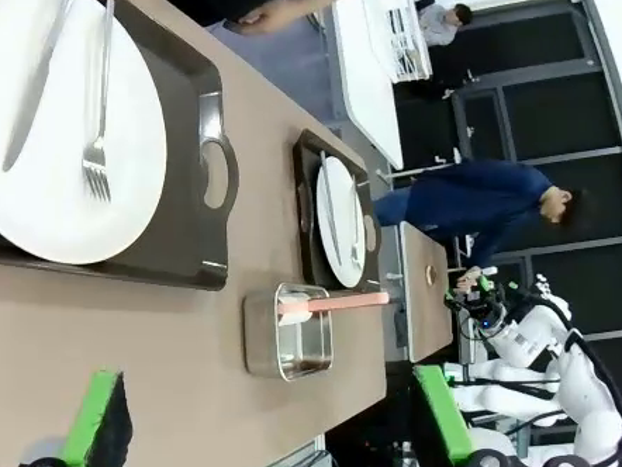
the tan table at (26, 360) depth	13.4 in
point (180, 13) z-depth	23.6 in
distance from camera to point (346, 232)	40.6 in
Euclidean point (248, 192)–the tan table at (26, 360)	16.5 in
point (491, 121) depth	159.5 in
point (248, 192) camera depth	27.8 in
